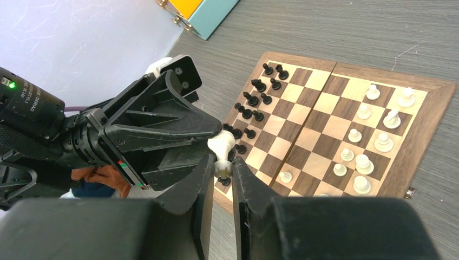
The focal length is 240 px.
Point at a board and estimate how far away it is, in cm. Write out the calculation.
Pixel: (301, 141)
Opposite edges: (228, 115), (426, 148)
Apparent span = sqrt((426 - 228)**2 + (148 - 115)**2) = 201 px
Actual span ~ 29.4 cm
Distance = focal length * actual span / apparent span = 240 * 29.4 / 201 = 35.1 cm
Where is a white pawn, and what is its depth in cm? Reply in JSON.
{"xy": [391, 121], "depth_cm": 27.7}
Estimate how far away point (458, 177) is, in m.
0.261
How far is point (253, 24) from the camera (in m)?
0.537
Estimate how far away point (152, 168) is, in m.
0.181
